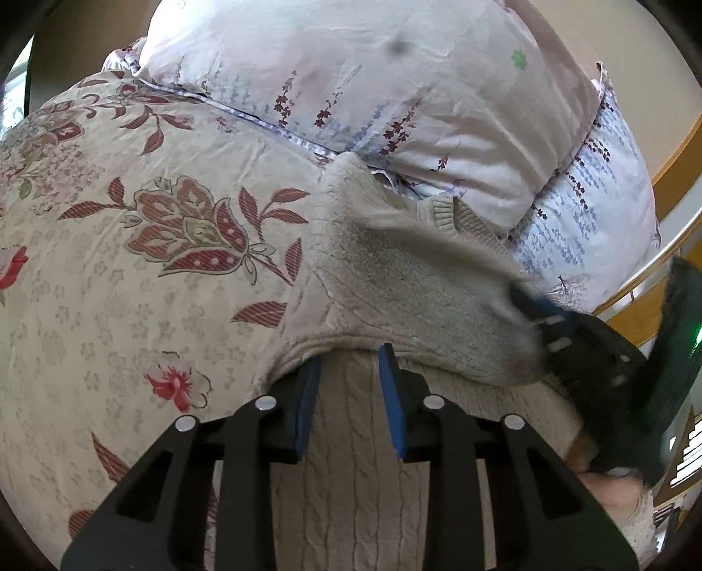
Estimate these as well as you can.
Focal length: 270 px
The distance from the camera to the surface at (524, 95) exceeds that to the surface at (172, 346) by 8.1 centimetres.
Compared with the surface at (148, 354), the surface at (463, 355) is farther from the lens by 7.2 centimetres.
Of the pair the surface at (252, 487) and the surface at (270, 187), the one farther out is the surface at (270, 187).
